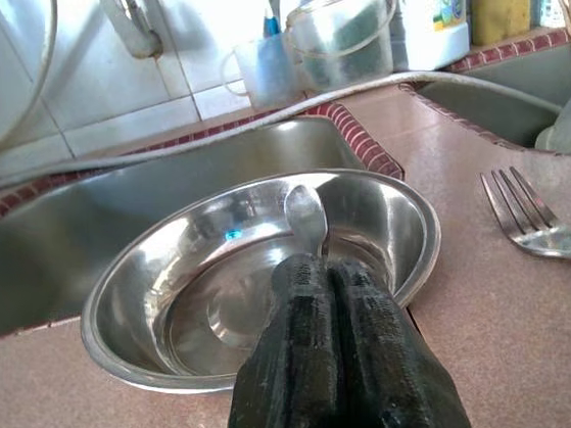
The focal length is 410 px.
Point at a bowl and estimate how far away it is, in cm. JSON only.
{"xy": [177, 311], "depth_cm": 21.1}
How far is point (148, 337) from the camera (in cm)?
18.6
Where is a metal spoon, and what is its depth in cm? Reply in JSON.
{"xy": [304, 208], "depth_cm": 19.2}
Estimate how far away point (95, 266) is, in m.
0.543
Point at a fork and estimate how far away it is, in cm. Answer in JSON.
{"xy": [529, 222], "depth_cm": 18.4}
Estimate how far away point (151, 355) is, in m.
0.174
